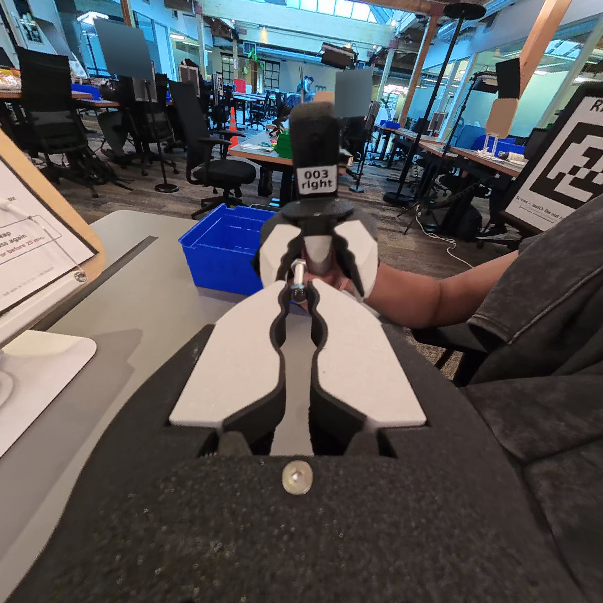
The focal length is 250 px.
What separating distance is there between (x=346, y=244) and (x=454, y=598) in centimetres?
18.9

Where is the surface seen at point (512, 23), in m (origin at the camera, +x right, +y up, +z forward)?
(3.509, 4.626, 4.203)

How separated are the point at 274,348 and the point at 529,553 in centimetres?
6.9

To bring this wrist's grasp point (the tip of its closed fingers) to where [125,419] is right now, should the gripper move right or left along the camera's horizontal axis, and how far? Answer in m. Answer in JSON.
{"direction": "left", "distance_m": 0.043}

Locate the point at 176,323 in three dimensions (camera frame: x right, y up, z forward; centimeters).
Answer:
(-21.0, -3.7, 42.4)

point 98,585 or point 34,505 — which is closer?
point 98,585

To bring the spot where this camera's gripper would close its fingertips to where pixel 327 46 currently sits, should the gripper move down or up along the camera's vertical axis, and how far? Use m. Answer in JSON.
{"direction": "up", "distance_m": 2.044}

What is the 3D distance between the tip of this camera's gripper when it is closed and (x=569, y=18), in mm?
6834

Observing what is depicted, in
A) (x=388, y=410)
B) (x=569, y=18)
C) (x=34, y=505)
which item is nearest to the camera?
(x=388, y=410)

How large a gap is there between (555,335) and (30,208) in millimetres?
621

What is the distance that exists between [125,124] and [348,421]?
13.574 ft

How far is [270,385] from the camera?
7.1 cm

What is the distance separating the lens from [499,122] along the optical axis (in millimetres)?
1924

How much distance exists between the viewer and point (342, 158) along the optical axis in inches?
63.11

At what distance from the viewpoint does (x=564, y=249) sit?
313 millimetres

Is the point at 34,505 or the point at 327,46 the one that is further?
the point at 327,46

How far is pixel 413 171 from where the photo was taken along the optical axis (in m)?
4.82

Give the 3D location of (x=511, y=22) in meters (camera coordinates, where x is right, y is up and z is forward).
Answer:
(3.518, 4.687, 4.245)

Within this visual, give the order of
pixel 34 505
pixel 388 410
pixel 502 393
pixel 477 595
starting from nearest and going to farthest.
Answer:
pixel 477 595
pixel 388 410
pixel 34 505
pixel 502 393

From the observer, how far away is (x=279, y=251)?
0.651 ft

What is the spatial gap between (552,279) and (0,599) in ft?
1.99

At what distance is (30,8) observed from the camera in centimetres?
424.1

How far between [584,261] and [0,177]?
63.7 centimetres

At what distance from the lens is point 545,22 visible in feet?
8.80

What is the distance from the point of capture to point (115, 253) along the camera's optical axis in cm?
55.9

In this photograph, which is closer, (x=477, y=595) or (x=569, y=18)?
(x=477, y=595)

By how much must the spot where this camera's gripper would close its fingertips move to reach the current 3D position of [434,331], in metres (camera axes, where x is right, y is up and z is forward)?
(0.256, -0.067, 0.343)
